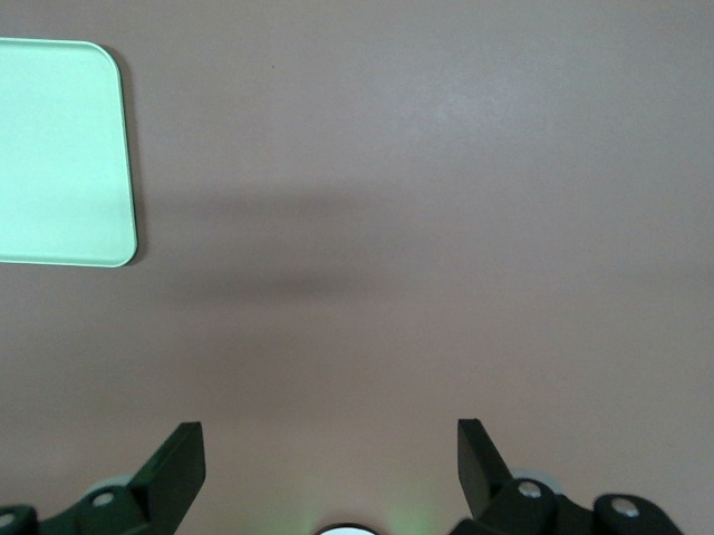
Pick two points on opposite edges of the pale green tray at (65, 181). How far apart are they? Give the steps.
Actual size ≈ 27.4 cm
Edges: (68, 41), (68, 264)
Apparent size = 264 − 41 = 223 px
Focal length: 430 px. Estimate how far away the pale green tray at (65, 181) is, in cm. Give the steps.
Distance from the camera = focal length × actual size ÷ apparent size = 430 × 27.4 ÷ 223 = 52.8 cm
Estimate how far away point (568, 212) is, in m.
0.523
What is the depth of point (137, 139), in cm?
52.3
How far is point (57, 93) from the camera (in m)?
0.510
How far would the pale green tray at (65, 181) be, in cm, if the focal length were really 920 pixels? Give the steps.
Distance from the camera = focal length × actual size ÷ apparent size = 920 × 27.4 ÷ 223 = 113.0 cm
